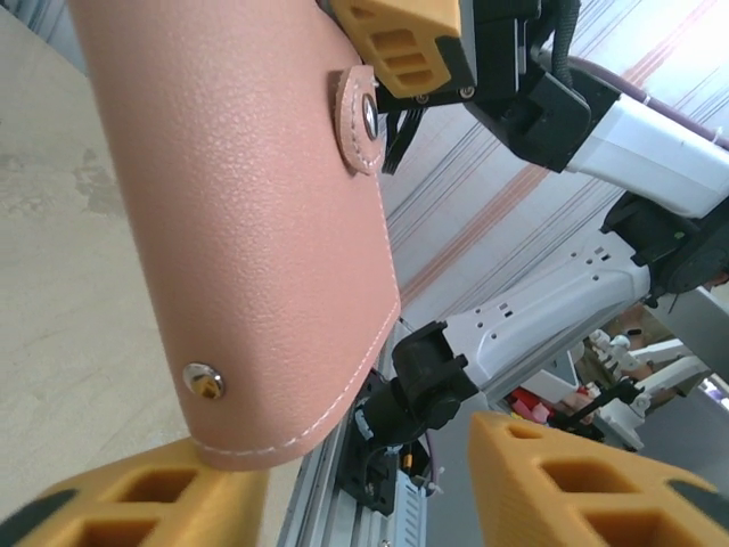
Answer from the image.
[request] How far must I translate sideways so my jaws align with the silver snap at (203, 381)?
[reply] 2.4 centimeters to the left
